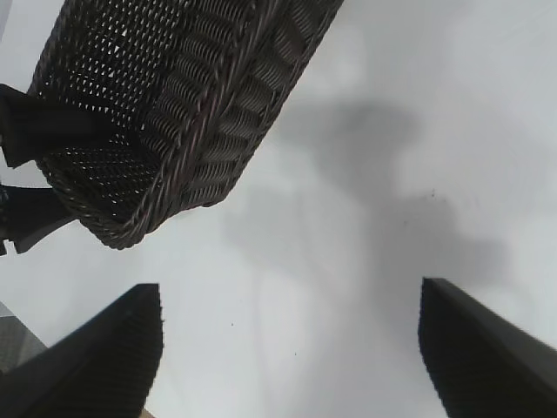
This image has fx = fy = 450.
What's the depth to the point at (444, 64) (inches)? Round it. Just the number.
11

Can you tell how far the point at (379, 211) is from the camera (inches)? Round it. Just the number.
11

Tell which is farther away: the point at (182, 306) or the point at (466, 195).
point at (182, 306)

I want to know how far the point at (340, 255) is from the camera. [inches] Round it. Just the number.
12

